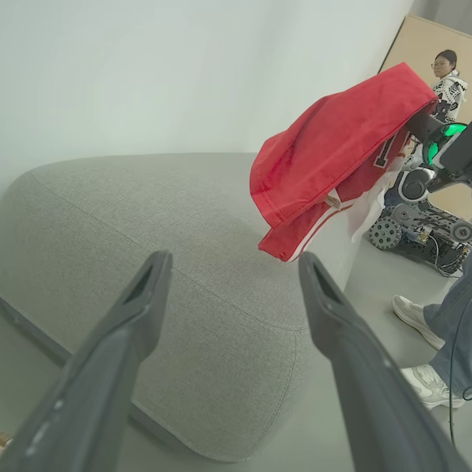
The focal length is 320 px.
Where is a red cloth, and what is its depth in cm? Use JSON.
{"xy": [336, 148], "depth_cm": 31.7}
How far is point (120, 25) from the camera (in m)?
0.552
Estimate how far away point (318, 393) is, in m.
0.760
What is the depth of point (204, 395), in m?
0.406
